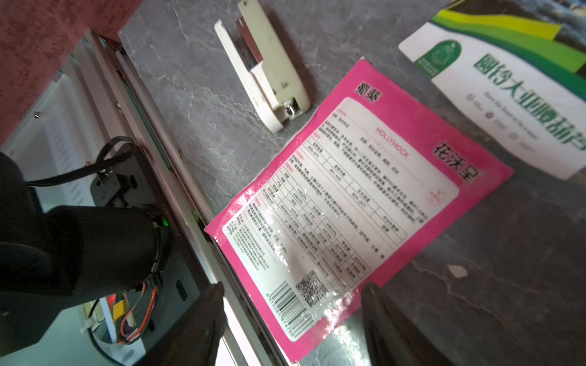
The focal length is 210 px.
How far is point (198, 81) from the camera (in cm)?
20.6
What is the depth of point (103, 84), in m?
0.264
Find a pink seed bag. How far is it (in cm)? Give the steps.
Position in the image: (349, 203)
Edges: (243, 286), (438, 116)
Span in pixels = sqrt((438 - 243)^2 + (286 - 116)^2) = 259 px
Real span ≈ 17.3 cm
Depth = focal length * real span / span in pixels = 210 * 17.3 / 259 = 14.0 cm
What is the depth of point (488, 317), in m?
0.109
